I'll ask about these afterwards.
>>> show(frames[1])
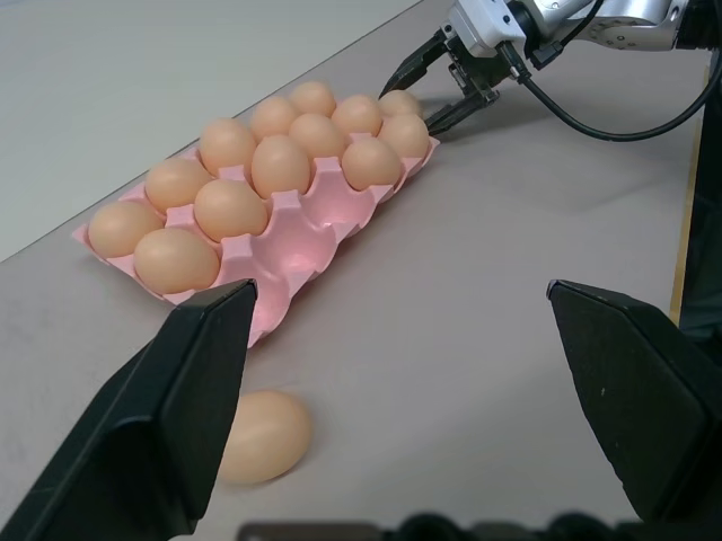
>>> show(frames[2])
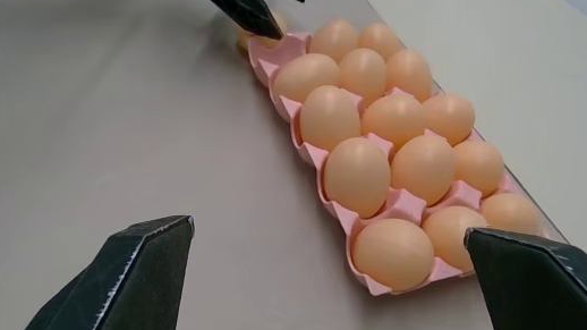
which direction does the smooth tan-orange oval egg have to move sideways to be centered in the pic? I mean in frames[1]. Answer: right
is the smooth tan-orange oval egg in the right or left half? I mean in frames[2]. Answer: right
